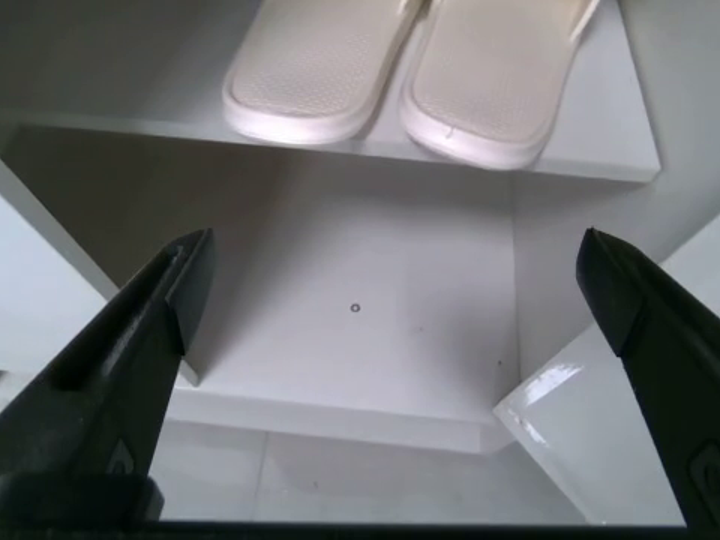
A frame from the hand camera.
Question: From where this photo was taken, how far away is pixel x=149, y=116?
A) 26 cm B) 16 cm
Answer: A

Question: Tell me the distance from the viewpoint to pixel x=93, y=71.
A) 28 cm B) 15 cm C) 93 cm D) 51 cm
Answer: A

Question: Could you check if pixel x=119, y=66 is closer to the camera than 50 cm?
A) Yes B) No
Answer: A

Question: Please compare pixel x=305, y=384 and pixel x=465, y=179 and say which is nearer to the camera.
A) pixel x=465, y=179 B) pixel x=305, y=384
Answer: B

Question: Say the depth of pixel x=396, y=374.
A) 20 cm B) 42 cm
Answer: B

